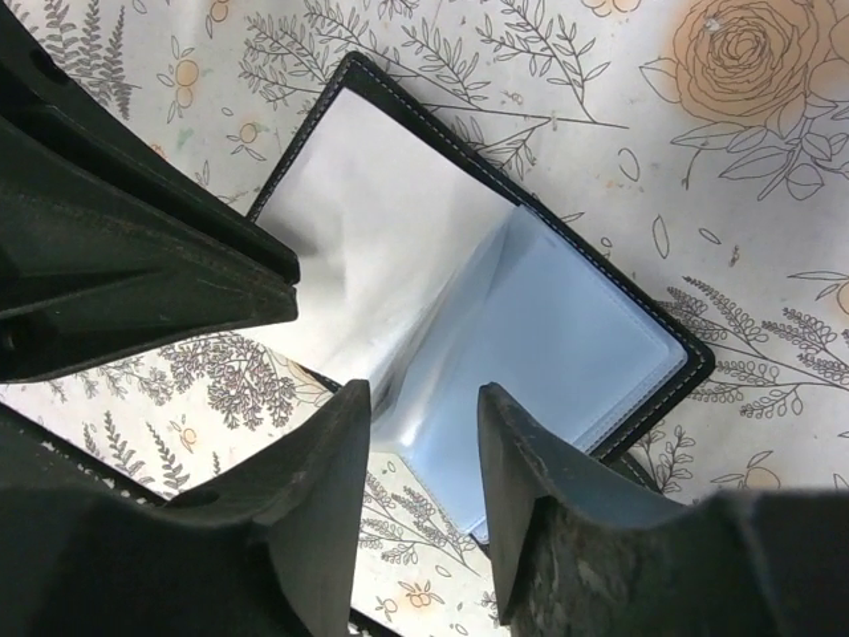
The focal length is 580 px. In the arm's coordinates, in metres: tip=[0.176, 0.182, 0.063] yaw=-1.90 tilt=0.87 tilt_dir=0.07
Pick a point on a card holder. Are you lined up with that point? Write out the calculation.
Card holder: pixel (460, 297)
Spot straight below the gripper: (494, 362)
Offset right in the image ~ -0.012 m
Offset up in the image ~ 0.022 m
Image right, in the arm's axes = (cos(yaw), sin(yaw)) = (cos(-1.90), sin(-1.90)) = (-0.323, -0.946)
Image up, in the arm's axes = (-sin(yaw), cos(yaw)) = (0.946, -0.323)
Move = offset right * image right + offset up * image up = -0.012 * (-0.323, -0.946) + 0.022 * (0.946, -0.323) = (0.025, 0.004) m
Target = tip + move = (0.176, 0.182) + (0.025, 0.004) = (0.201, 0.186) m
Length of the move = sqrt(0.025**2 + 0.004**2) = 0.025 m
Lined up (within 0.02 m)? 0.025 >= 0.02, so no
